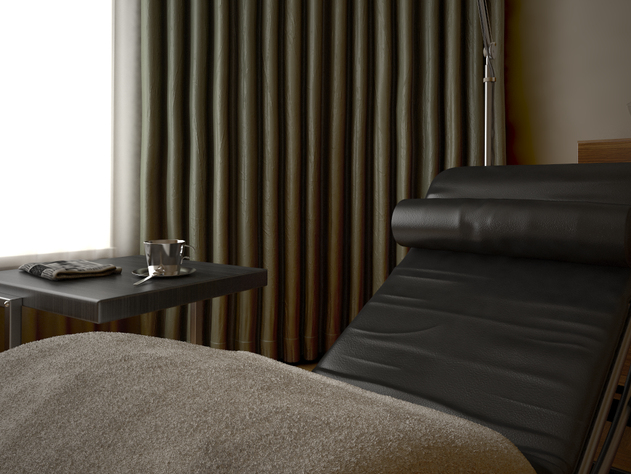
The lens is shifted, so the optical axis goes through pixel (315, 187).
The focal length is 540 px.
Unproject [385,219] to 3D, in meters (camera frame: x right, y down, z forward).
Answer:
(0.29, 0.13, 2.28)

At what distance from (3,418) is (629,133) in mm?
2257

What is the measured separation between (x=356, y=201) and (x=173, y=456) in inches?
73.8

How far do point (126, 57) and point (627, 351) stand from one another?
79.1 inches

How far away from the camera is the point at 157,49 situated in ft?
7.24

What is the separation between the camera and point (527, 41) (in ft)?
7.91

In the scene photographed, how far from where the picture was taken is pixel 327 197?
231 cm

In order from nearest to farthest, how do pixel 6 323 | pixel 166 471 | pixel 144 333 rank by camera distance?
pixel 166 471, pixel 6 323, pixel 144 333

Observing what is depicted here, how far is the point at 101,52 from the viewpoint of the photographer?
218 centimetres

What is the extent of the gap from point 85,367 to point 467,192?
1.09m

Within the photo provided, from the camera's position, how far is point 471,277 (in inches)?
51.1

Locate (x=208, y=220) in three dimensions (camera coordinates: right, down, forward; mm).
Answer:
(-440, 134, 2240)

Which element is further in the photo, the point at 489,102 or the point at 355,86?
the point at 355,86

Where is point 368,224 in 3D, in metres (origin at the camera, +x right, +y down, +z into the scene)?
(0.23, 0.16, 2.37)

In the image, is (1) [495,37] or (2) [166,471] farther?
(1) [495,37]

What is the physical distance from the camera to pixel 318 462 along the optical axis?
1.43 ft

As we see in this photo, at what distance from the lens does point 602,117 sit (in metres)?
2.20

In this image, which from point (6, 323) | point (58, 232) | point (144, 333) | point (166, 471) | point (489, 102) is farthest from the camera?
point (144, 333)

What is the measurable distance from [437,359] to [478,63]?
4.90 feet

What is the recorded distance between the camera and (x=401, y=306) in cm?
129

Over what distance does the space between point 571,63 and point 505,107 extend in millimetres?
322

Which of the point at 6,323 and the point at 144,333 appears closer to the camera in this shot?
the point at 6,323

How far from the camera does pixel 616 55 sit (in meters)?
2.17
